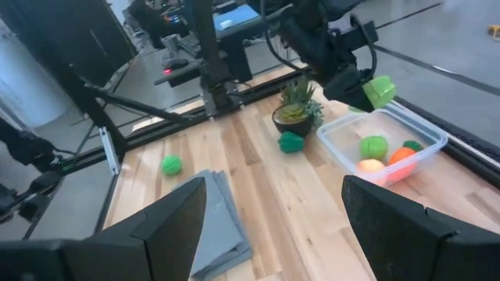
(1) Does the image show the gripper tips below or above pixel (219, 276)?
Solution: above
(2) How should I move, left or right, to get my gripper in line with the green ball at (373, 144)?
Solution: right
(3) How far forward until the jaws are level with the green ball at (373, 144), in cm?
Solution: 35.9 centimetres
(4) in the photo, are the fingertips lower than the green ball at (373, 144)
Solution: yes
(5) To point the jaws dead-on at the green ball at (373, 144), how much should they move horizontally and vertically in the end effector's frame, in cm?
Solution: right: 22.4 centimetres, then down: 12.1 centimetres
